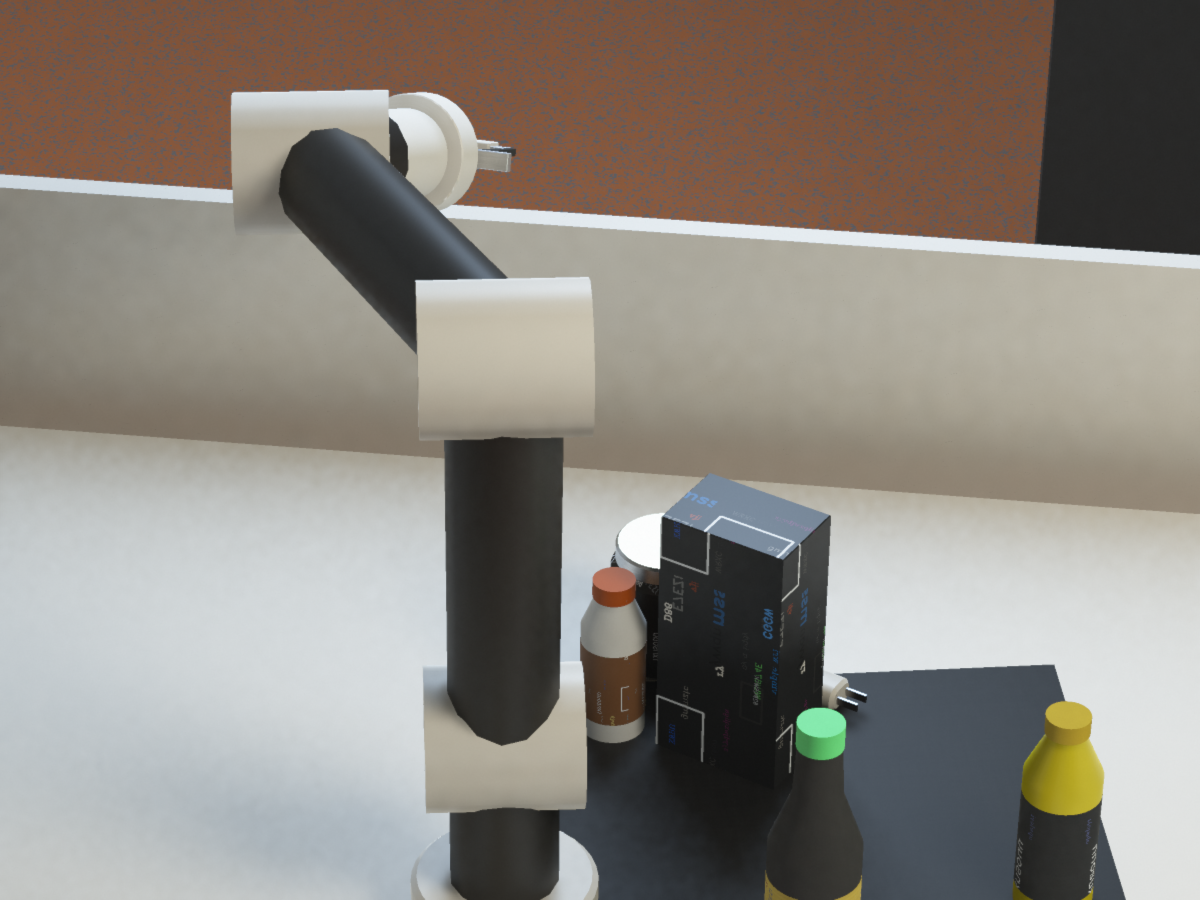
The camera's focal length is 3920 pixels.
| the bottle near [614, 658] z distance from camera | 9 feet |
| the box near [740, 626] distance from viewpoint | 9 feet |
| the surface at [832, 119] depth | 18 feet |
